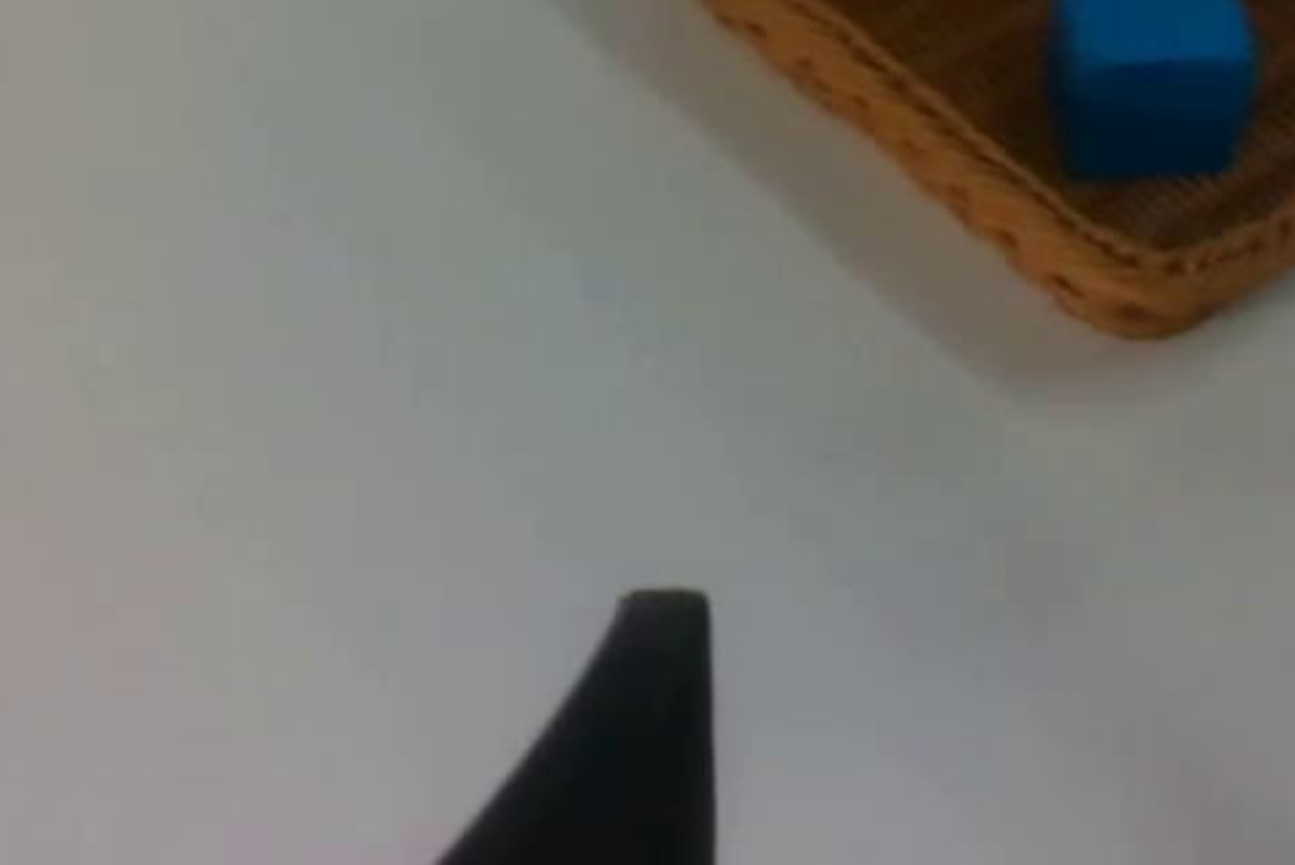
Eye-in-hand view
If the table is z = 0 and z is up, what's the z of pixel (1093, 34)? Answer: 62 millimetres
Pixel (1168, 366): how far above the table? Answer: 0 millimetres
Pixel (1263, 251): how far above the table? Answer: 64 millimetres
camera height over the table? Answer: 396 millimetres
